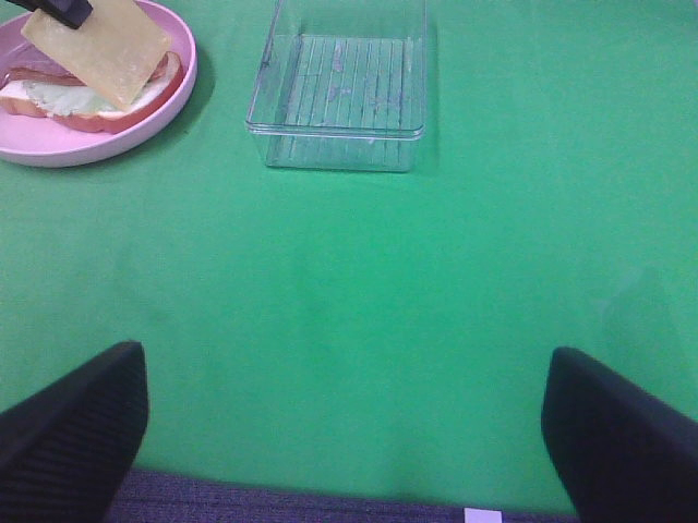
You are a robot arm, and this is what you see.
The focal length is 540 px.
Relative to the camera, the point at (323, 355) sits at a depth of 342 mm.
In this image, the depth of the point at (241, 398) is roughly 330 mm.
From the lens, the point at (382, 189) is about 414 mm away.
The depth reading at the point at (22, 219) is 417 mm.
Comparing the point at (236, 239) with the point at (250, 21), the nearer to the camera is the point at (236, 239).
